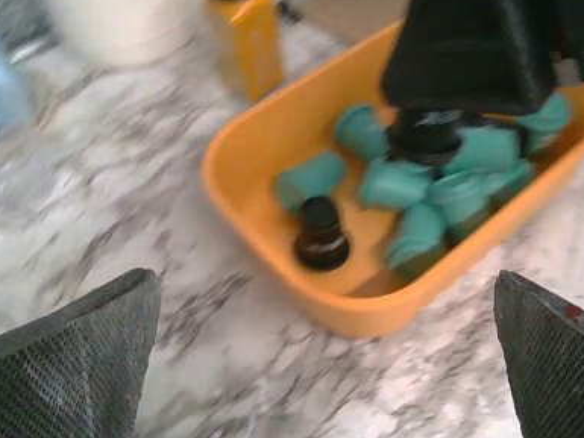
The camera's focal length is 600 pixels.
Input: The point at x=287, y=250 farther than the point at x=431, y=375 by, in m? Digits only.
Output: 0.055
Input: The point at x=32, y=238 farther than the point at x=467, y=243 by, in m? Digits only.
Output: 0.119
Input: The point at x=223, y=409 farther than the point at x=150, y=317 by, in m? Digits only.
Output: 0.183
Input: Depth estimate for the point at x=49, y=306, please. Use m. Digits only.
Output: 0.385
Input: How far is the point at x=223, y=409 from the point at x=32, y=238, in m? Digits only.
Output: 0.189
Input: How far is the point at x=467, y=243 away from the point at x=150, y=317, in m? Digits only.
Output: 0.196
